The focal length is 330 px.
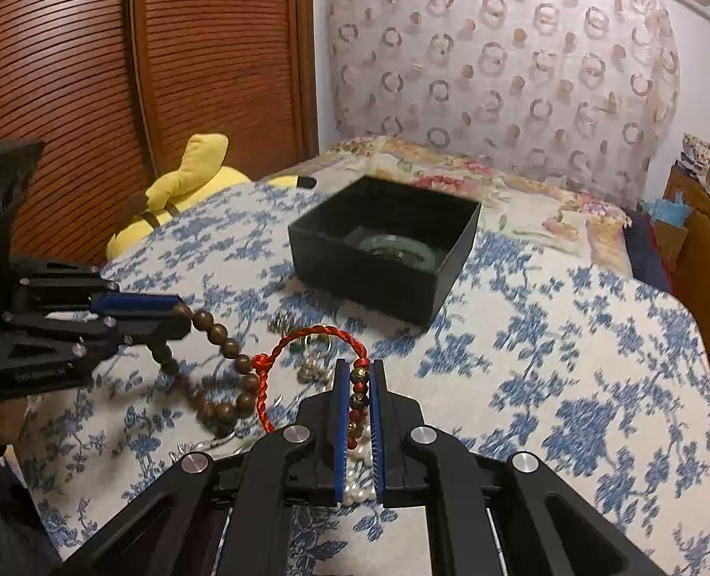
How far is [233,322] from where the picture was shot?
25.7cm

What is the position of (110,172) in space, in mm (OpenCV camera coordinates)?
(-670, -317, 672)

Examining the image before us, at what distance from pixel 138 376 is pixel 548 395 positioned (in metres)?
0.308

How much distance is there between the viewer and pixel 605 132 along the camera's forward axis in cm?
135.5

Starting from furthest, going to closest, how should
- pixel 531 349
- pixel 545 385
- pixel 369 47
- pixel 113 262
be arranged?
pixel 369 47 > pixel 113 262 > pixel 531 349 > pixel 545 385

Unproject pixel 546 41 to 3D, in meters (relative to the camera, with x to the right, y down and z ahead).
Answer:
(1.097, -1.426, 1.233)

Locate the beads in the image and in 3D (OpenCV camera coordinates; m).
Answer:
(229, 346), at (-0.078, 0.036, 0.190)

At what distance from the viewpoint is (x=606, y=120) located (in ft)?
4.294

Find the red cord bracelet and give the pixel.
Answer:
(308,336)

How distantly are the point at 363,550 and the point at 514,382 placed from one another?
147 millimetres

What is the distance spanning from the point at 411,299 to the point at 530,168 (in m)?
2.030

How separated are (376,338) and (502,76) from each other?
79.16 inches

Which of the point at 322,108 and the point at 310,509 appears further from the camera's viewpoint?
the point at 322,108

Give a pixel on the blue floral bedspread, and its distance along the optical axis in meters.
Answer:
(573, 357), 0.213 meters

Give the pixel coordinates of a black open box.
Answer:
(387, 245)

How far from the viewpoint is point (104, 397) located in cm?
19.4

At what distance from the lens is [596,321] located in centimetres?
23.8

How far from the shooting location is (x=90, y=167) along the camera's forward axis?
0.607 meters

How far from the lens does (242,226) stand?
380 millimetres

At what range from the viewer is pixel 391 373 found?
8.51 inches

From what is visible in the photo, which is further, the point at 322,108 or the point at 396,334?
the point at 322,108
